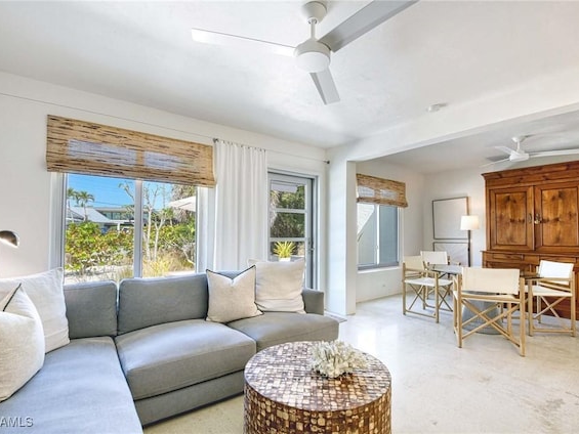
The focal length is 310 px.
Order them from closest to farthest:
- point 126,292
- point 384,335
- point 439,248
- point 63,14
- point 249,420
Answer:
point 249,420 → point 63,14 → point 126,292 → point 384,335 → point 439,248

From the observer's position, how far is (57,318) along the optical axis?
6.72 feet

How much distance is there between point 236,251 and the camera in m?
3.74

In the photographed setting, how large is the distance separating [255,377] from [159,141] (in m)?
2.65

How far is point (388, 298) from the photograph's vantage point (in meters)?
5.65

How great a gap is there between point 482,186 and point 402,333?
362 cm

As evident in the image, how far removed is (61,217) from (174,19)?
2091 millimetres

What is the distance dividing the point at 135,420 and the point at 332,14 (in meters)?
2.33

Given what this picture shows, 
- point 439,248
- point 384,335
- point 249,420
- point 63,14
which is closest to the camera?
point 249,420

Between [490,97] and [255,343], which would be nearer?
[255,343]

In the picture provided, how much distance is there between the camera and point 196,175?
352 cm

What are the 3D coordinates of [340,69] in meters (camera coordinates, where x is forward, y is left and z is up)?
(2.44, -0.41, 1.17)

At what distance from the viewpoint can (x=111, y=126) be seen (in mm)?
3023

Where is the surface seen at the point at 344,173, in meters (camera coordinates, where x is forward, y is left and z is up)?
(4.57, -0.82, 0.65)

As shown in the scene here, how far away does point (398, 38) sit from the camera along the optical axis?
2028 mm

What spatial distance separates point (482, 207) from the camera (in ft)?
18.8

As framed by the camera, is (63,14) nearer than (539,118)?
Yes

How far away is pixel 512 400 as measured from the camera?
221 centimetres

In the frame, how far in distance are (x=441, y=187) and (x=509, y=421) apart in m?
5.12

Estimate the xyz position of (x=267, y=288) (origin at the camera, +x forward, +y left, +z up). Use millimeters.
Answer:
(3045, 212, -703)

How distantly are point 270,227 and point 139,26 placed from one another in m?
2.88

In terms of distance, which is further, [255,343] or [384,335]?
[384,335]

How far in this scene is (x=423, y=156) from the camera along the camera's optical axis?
5.16 meters
